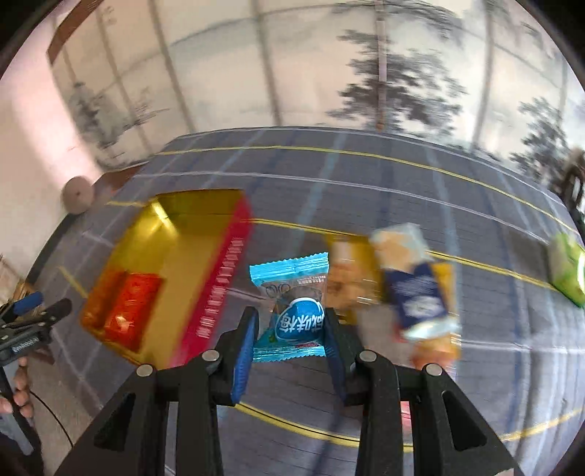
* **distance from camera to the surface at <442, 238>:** 24.6 cm
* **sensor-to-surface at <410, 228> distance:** 20.9 cm
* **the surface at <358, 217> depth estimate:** 28.6 cm
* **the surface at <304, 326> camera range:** 9.9 cm
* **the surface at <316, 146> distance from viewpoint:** 42.3 cm
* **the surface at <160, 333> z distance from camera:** 21.8 cm
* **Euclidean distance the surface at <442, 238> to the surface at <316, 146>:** 30.4 cm
